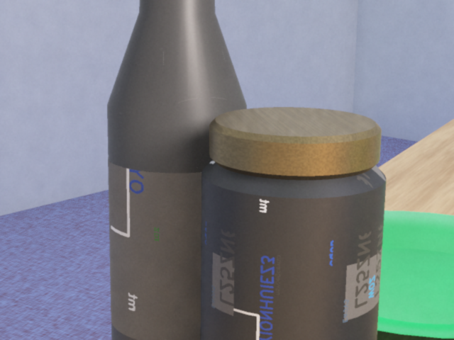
Checking: how far is point (x=383, y=142) from my camera right now, in centimeters?
436.7cm from the camera.
Which sits closer to the camera, the jar at (x=291, y=226) or point (x=125, y=12), in this frame?
Looks like the jar at (x=291, y=226).
Depth of point (x=170, y=103) from the viewer, in centimeters?
Roughly 34.7cm from the viewpoint.
Point (x=399, y=207): less than 40cm from camera?
No.
Of point (x=398, y=312) and point (x=164, y=37), which has the smaller depth?
That would be point (x=164, y=37).
Can you measure the jar at (x=291, y=226) to point (x=171, y=144), in centimeters?
I get 7.8cm.
